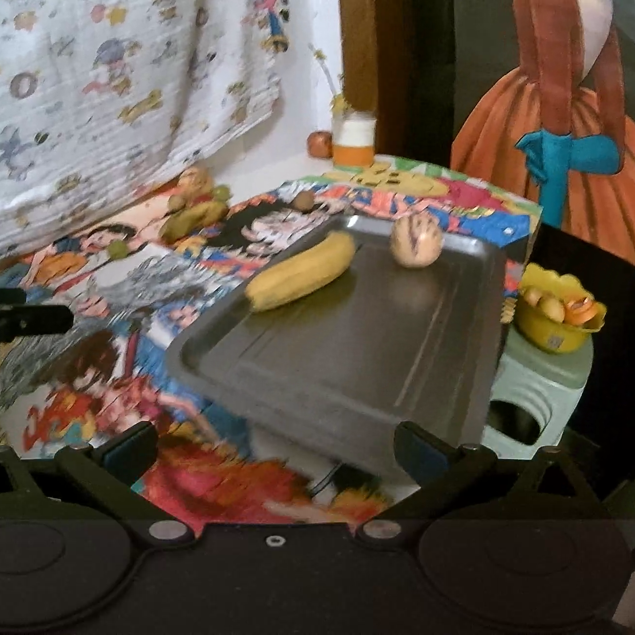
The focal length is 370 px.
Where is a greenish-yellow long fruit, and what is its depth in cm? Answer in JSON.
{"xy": [194, 218], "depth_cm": 41.0}
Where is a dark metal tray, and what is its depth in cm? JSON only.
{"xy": [345, 352], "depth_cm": 24.7}
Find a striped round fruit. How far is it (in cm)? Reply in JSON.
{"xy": [416, 241], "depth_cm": 29.8}
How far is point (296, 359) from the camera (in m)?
0.246
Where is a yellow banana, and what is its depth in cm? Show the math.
Location: (304, 279)
Opposite edges: (292, 257), (312, 292)
Apparent size = sqrt((312 - 292)^2 + (292 - 257)^2) = 40 px
Actual size ≈ 3.3 cm
Depth = focal length * actual size / apparent size = 370 * 3.3 / 40 = 30.5 cm
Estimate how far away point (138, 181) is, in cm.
46.3
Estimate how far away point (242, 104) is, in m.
0.514
